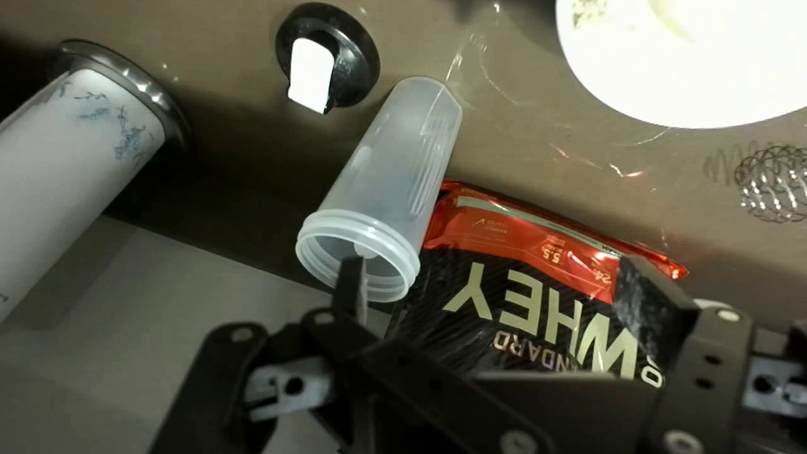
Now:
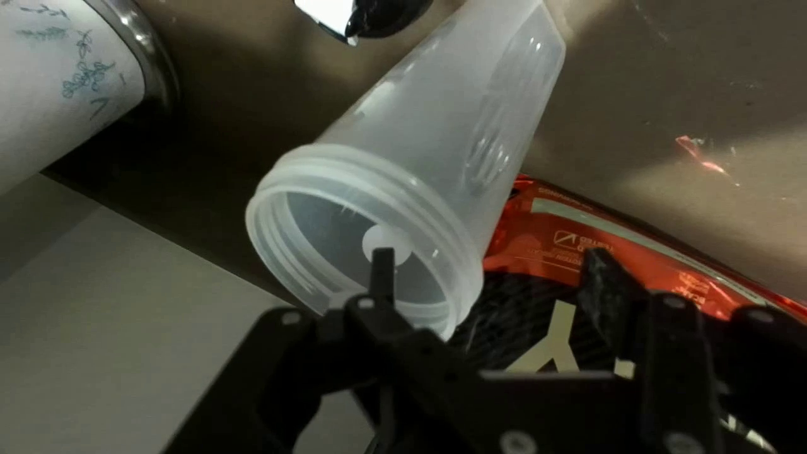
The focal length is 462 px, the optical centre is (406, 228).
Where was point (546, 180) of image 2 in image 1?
[466, 182]
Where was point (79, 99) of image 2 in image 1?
[126, 158]
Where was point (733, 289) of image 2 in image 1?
[581, 240]
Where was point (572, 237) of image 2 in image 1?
[482, 221]
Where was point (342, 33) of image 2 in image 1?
[321, 112]
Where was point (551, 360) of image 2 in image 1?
[470, 298]
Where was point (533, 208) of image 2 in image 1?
[458, 203]
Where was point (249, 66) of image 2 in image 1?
[248, 118]
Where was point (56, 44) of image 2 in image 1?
[104, 120]
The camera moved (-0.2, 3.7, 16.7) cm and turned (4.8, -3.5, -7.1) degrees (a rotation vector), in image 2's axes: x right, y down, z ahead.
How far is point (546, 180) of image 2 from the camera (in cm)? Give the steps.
Same point in image 1: (466, 182)
Lens distortion: small
Without the rotation = (466, 182) rotated by (-4.8, 3.5, 7.1) degrees = (497, 230)
Disparity in y = 230 - 180 = 50 px
Pixels from centre = 230 - 228 = 2 px
Depth = (focal length * move down - pixels from centre * move ahead) / disparity = (462 * 3.7 - 2 * 16.7) / 50 = (1709.4 - 33.4) / 50 = 1676 / 50 = 33.5 cm
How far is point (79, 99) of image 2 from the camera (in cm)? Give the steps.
Same point in image 1: (126, 158)
Lens distortion: small
Without the rotation = (126, 158) rotated by (-4.8, 3.5, 7.1) degrees = (174, 168)
Disparity in x = 174 - 79 = 95 px
Pixels from centre = 174 - 406 = -232 px
Depth = (focal length * move right - pixels from centre * move ahead) / disparity = (462 * (-0.2) - (-232) * 16.7) / 95 = (-92.4 - (-3874.4)) / 95 = 3782 / 95 = 39.8 cm
